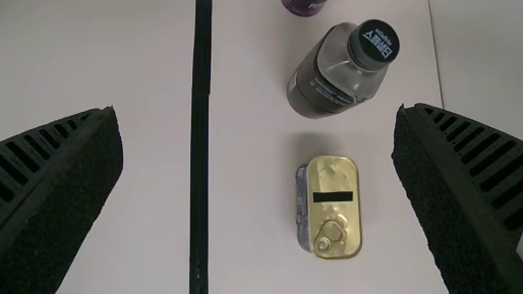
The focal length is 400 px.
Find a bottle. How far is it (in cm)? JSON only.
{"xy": [341, 73], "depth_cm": 34.8}
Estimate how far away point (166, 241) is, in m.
0.39
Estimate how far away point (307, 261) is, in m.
0.42
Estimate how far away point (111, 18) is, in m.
0.43
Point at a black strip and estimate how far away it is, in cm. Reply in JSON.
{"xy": [198, 275], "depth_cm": 38.9}
